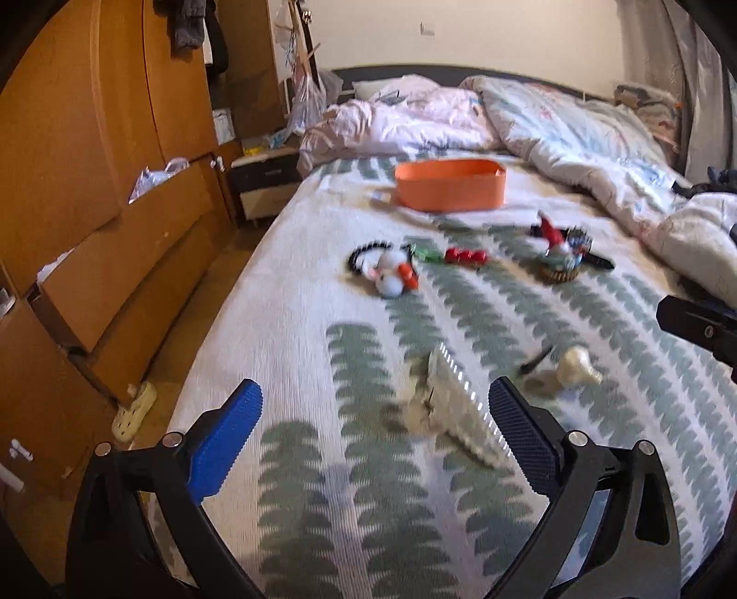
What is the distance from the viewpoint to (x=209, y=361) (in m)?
0.263

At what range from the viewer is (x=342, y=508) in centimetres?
14.1

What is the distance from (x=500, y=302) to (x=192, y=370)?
0.345 metres

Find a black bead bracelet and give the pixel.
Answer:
(363, 256)

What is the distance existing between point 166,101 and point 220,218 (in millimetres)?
743

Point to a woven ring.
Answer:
(559,275)

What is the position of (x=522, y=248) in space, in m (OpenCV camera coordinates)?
(0.209, -0.071, 0.347)

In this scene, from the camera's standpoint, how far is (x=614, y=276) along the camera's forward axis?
26.2 cm

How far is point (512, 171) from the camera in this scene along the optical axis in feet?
2.184

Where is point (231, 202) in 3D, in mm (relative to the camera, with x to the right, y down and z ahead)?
(-810, -570, 1445)

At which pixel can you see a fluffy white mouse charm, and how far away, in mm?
(390, 276), 291 mm

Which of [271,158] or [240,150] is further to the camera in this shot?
[240,150]

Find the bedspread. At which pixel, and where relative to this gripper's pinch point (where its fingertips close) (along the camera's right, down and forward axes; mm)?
(295, 332), offset (-71, -4, 132)

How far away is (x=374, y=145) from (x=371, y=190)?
1.185 ft

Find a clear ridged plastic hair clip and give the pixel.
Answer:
[465,414]

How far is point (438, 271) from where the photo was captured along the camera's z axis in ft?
1.101

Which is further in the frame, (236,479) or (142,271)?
(142,271)

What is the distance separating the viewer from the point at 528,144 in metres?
0.694

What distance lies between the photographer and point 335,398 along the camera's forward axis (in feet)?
0.675

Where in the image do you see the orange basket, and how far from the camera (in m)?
[450,184], 0.420 m

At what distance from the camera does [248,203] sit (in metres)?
1.472

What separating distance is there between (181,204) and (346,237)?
791mm
